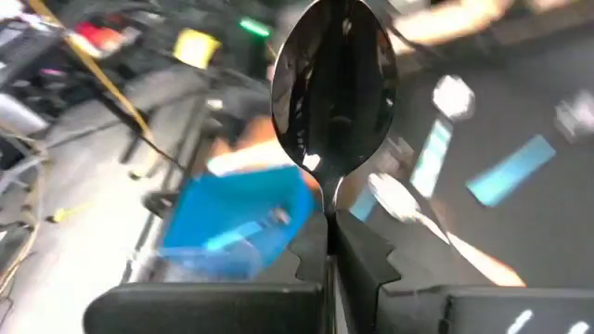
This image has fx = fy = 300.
Prompt: What's the distance to the silver spoon at (335, 93) from the camera position? In metres, please.
Response: The distance between the camera and the silver spoon at (335, 93) comes out to 0.1 m.

Prompt: What's the distance between the silver spoon at (335, 93) and the surface at (510, 132)? In metres, please.
Response: Measured point to point, the silver spoon at (335, 93) and the surface at (510, 132) are 0.3 m apart.

Prompt: Please tell me whether the surface at (510, 132) or the surface at (38, 229) is farther from the camera.
Response: Of the pair the surface at (510, 132) and the surface at (38, 229), the one farther out is the surface at (38, 229).

Prompt: Could you estimate how far the surface at (498, 112) is from the camera? In metres, please.
Response: In this image, the depth of the surface at (498, 112) is roughly 0.4 m.

Prompt: Would you say the surface at (522, 24) or the surface at (51, 236) is farther from the camera?
Response: Checking the surface at (522, 24) against the surface at (51, 236), the farther from the camera turns out to be the surface at (51, 236).

Prompt: how far between the surface at (51, 236) and the surface at (23, 131)
In metres, please.
Response: distance from the surface at (51, 236) to the surface at (23, 131) is roughly 2.1 m

Prompt: From where this photo was taken, how far away is the surface at (148, 122)? In metres, please.
Response: Relative to the camera, the surface at (148, 122) sits at a depth of 2.8 m.

Prompt: If I drew a straight line from the surface at (38, 229) to the surface at (148, 122), how long would it be? In metres, please.
Response: In the real scene, the surface at (38, 229) and the surface at (148, 122) are separated by 1.3 m, point to point.

